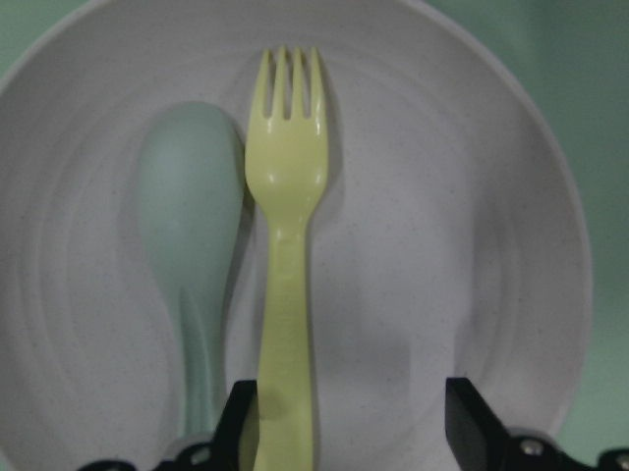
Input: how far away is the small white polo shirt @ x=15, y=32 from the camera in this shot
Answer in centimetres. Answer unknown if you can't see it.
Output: unknown
Input: Calculate the distance from point x=48, y=68 to the fork @ x=286, y=255. Answer in centimetres. Answer unknown if you can't see it.
Output: 9.2 cm
Input: Does the photo show a spoon?
Output: Yes
Input: What's the distance between the plate @ x=442, y=246 and point x=295, y=410 in centimetres? Answer unknown if you can't see it.
Output: 7.8 cm
